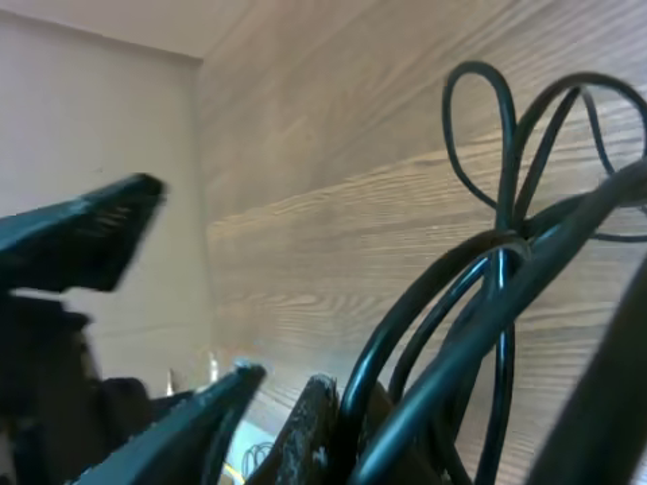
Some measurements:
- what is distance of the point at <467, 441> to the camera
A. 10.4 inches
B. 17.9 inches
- B. 17.9 inches
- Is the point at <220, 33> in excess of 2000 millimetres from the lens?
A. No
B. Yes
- A. No
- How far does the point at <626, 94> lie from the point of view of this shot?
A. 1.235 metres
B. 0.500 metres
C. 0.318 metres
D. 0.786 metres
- C. 0.318 metres
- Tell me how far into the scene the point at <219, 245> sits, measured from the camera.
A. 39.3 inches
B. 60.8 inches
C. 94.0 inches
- A. 39.3 inches
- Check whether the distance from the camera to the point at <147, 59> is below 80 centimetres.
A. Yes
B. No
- B. No
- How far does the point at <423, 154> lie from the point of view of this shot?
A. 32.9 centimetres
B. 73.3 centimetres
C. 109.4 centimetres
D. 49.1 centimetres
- D. 49.1 centimetres
